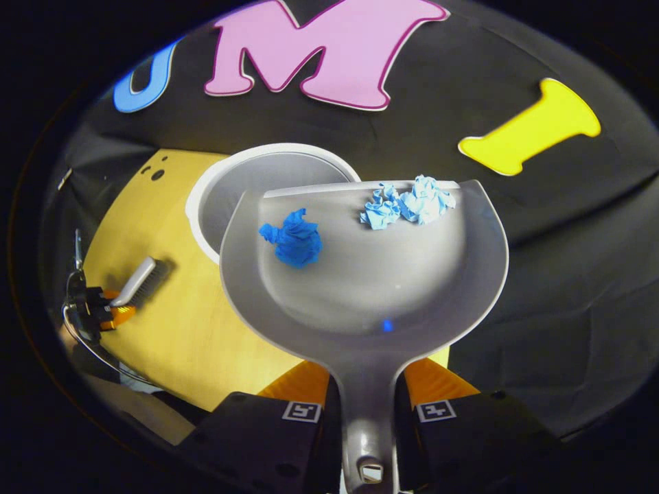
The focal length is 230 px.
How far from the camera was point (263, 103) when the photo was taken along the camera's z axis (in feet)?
1.05

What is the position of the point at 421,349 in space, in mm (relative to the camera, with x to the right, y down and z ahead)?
(49, 65, 101)

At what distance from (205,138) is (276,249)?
53.2 centimetres

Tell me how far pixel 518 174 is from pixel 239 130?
0.60 meters

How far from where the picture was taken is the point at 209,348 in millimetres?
353

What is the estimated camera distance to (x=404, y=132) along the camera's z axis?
12.37 inches

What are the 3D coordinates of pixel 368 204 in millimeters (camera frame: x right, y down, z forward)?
(31, -39, 170)

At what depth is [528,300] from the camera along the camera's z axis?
1.393 ft

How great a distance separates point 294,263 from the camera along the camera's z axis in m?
0.17

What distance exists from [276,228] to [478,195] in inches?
6.66

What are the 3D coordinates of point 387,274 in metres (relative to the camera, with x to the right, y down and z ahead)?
(0.042, 0.023, 0.155)

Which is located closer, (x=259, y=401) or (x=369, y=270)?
(x=259, y=401)

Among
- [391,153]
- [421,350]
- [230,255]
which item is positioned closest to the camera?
[421,350]

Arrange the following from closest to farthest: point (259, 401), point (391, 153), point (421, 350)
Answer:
point (259, 401) → point (421, 350) → point (391, 153)

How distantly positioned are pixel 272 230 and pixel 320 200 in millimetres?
49

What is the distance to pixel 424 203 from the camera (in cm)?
15.8

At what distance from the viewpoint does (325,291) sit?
15.8 centimetres

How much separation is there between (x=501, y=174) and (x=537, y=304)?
45.5 cm

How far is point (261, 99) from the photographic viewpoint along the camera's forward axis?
0.31 m

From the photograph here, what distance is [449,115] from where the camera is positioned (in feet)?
0.80

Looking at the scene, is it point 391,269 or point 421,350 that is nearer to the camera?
point 421,350

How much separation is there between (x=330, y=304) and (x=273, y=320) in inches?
1.68

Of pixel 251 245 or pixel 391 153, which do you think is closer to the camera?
pixel 251 245
